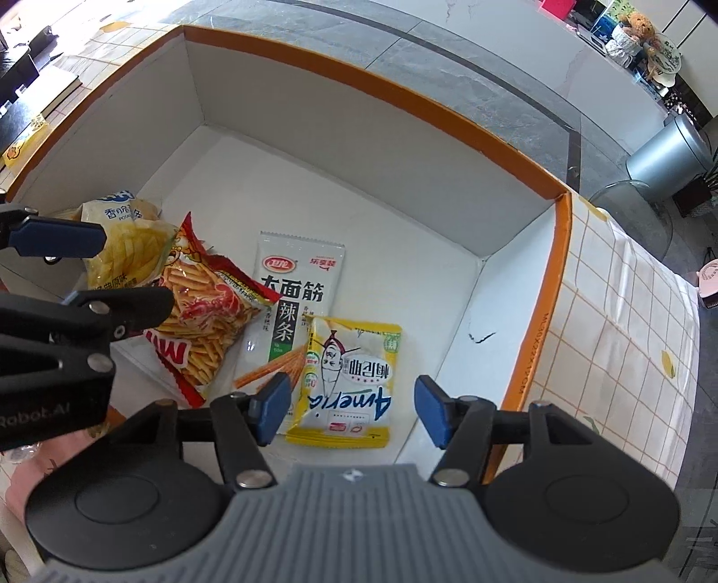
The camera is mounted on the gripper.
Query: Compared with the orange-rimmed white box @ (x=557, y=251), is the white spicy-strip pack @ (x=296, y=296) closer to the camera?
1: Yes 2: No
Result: 2
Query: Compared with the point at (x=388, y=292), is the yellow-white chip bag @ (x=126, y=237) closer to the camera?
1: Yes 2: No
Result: 1
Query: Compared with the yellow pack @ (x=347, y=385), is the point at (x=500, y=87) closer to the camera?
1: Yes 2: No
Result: 2
